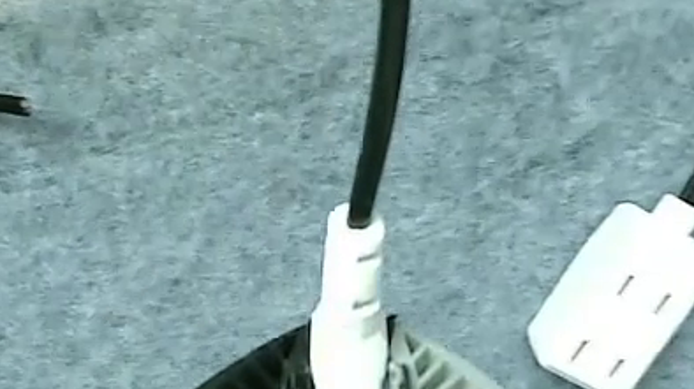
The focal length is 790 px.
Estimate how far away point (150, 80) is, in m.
0.21
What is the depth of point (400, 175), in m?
0.22
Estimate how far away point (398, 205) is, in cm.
22.5
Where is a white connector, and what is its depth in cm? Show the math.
Position in the image: (634, 282)
Edge pixels: (565, 378), (689, 205)
Span in pixels = sqrt((689 - 565)^2 + (378 - 205)^2) = 213 px
True span: about 5.7 cm
Depth = focal length * true span / span in pixels = 790 * 5.7 / 213 = 21.1 cm
